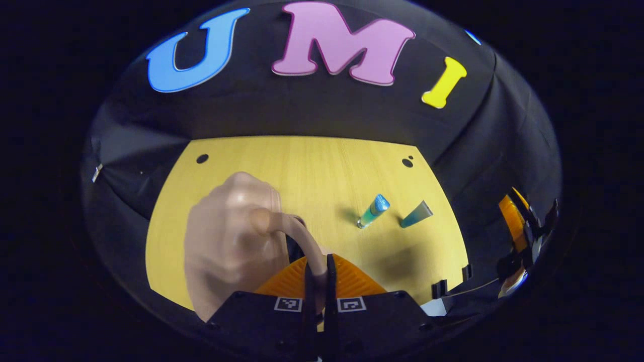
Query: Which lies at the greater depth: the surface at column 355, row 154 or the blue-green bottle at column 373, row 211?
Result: The surface at column 355, row 154
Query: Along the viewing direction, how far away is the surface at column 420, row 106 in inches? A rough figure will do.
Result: Roughly 18 inches
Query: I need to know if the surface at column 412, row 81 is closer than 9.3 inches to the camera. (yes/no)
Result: No
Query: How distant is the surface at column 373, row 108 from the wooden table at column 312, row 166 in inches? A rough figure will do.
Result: Roughly 12 inches
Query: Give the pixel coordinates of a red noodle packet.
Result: This image doesn't seem to have a red noodle packet in it.
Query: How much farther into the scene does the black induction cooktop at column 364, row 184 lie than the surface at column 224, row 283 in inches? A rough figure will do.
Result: I don't see the black induction cooktop anywhere in the frame.
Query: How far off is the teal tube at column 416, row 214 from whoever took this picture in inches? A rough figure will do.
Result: Roughly 14 inches
